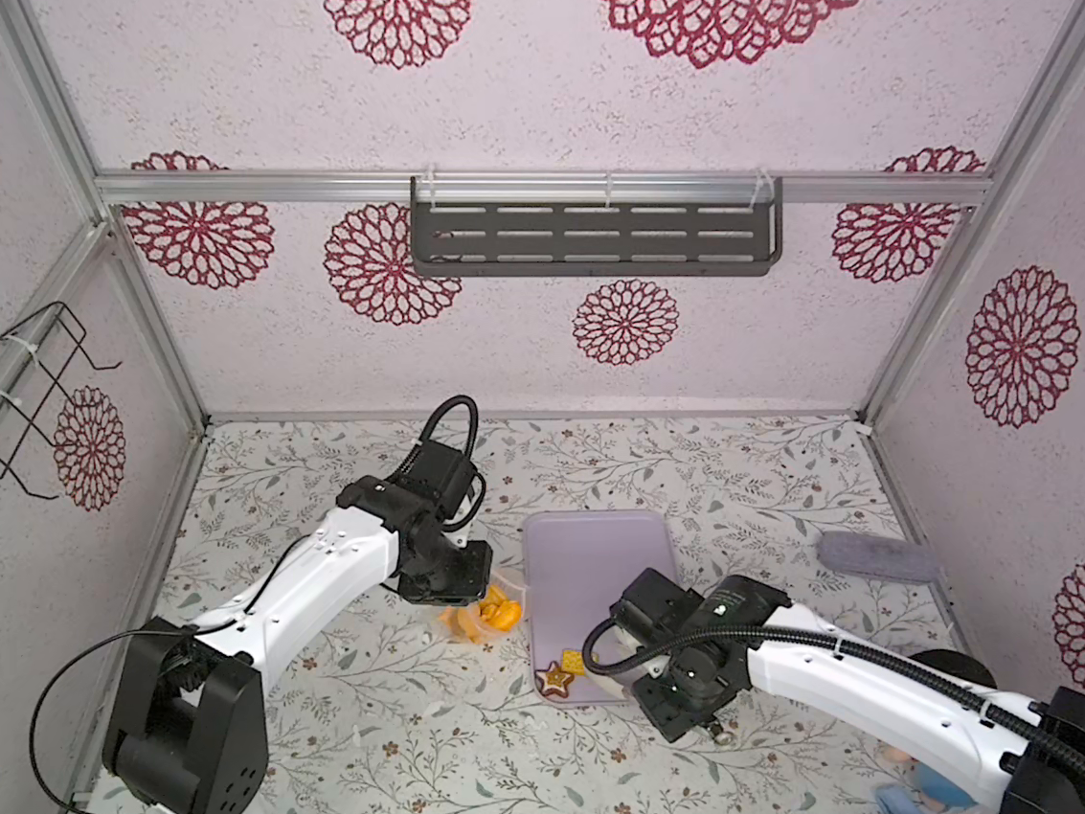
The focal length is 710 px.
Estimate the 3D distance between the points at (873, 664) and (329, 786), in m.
0.629
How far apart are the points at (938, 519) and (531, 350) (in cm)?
69.9
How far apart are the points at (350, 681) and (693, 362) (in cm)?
75.3
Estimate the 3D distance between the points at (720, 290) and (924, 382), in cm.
37.6
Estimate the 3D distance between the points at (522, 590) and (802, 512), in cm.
50.1
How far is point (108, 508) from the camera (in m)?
1.015
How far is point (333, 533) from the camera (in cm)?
58.2
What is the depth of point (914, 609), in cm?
100.6
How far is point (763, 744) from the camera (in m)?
0.886
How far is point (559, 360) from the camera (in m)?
1.197
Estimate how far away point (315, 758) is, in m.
0.869
